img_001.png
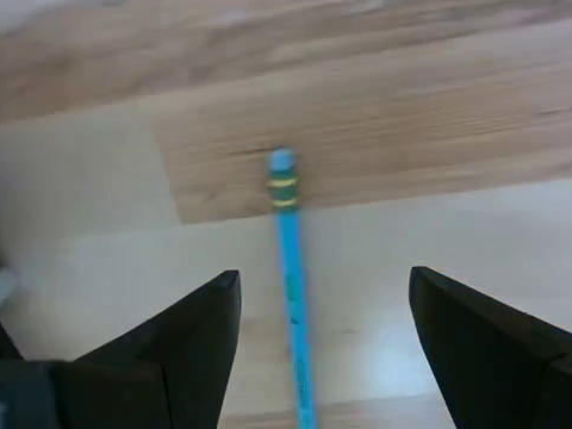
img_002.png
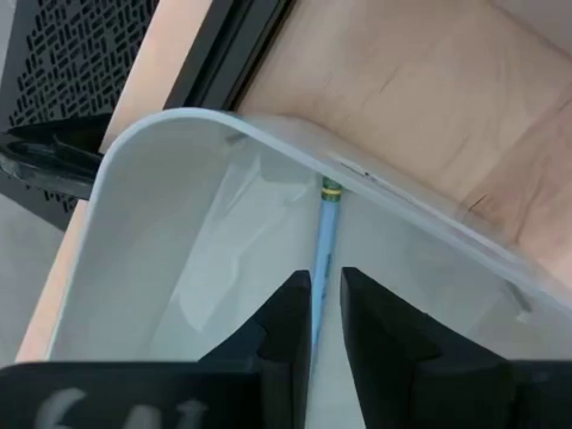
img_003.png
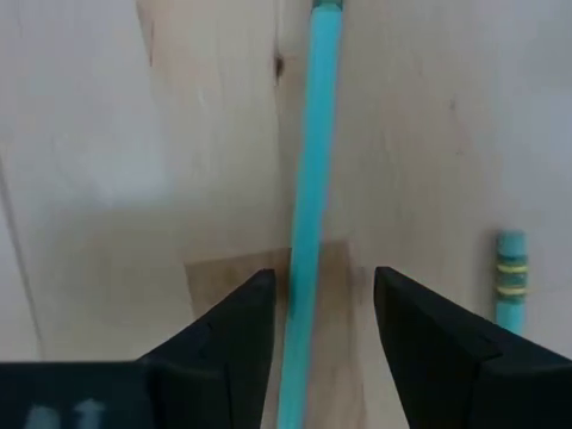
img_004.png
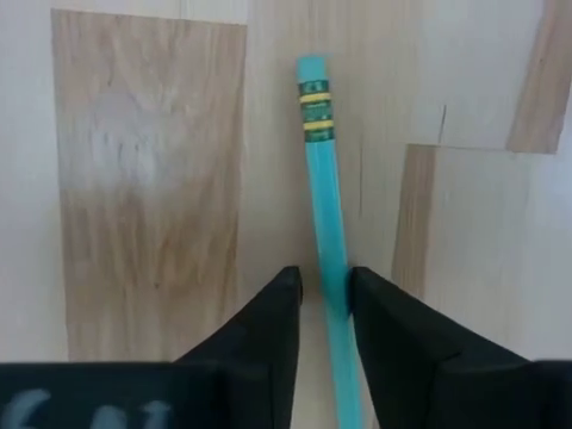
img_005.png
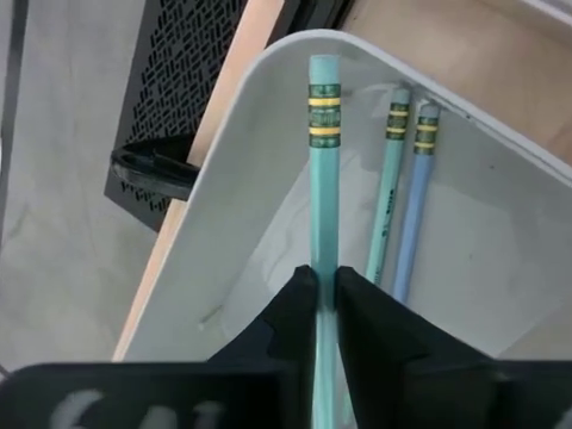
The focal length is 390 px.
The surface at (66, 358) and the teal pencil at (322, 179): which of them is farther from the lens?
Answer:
The surface at (66, 358) is further.
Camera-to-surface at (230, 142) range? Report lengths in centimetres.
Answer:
11.4 centimetres or so.
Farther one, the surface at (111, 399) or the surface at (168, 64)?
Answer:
The surface at (168, 64) is further.
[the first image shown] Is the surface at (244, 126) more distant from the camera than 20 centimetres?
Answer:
No
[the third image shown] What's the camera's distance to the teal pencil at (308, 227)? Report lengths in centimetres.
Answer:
Somewhere near 10.1 centimetres.
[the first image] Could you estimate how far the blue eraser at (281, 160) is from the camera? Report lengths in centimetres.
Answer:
Around 11.9 centimetres.
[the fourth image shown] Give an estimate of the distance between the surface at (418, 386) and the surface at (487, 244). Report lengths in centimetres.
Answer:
The distance is about 6.0 centimetres.
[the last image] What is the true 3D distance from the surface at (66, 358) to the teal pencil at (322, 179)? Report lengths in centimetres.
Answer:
It comes to 228.4 centimetres.
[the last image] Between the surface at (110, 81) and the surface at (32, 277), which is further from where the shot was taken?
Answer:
The farther one is the surface at (32, 277).
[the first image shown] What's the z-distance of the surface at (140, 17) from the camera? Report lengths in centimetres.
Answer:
10.6 centimetres or so.
